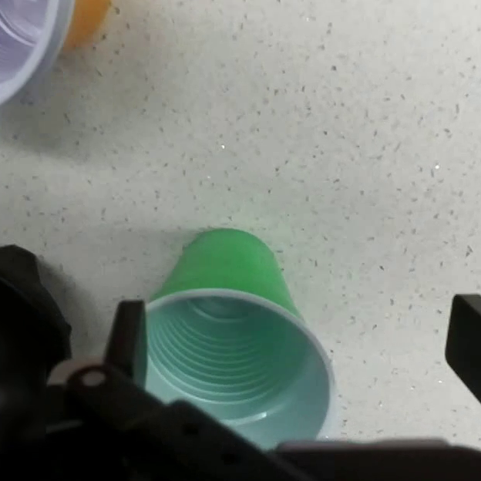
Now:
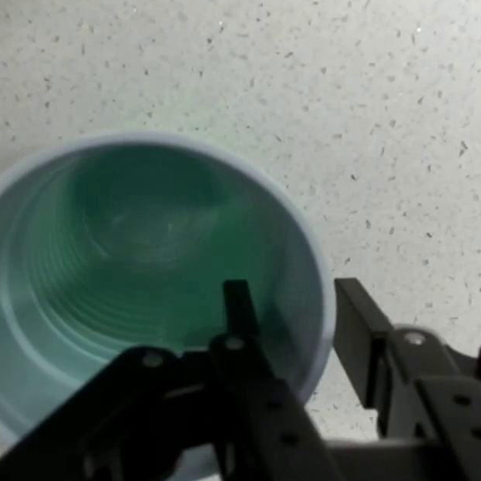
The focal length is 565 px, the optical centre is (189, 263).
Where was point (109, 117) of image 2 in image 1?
[200, 218]
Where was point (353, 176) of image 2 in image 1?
[382, 268]
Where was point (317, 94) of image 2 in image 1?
[356, 208]
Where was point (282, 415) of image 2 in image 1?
on the gripper
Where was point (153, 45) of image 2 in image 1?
[235, 171]
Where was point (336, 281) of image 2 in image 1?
moved
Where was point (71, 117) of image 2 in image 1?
[172, 217]
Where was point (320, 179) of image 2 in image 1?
[356, 268]
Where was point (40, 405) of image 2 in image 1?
hidden
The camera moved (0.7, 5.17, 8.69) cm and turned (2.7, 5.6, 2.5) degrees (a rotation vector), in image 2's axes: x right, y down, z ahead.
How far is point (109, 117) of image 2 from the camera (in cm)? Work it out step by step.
In image 1: (200, 218)
Lens distortion: small
Corrected for the turn = (200, 218) rotated by (-2.7, -5.6, -2.5) degrees = (143, 245)
Disparity in y = 245 - 117 = 128 px
Pixels from centre = 245 - 263 = -18 px
Depth = (focal length · move down - pixels from centre · move ahead) / disparity = (565 · 5.17 - (-18) · 8.69) / 128 = (2921.05 - (-156.42)) / 128 = 3077.47 / 128 = 24.0 cm
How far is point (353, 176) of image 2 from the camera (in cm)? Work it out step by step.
In image 1: (382, 268)
Lens distortion: small
Corrected for the turn = (382, 268) rotated by (-2.7, -5.6, -2.5) degrees = (323, 287)
Disparity in y = 287 - 176 = 111 px
Pixels from centre = 287 - 263 = 24 px
Depth = (focal length · move down - pixels from centre · move ahead) / disparity = (565 · 5.17 - 24 · 8.69) / 111 = (2921.05 - 208.56) / 111 = 2712.49 / 111 = 24.4 cm
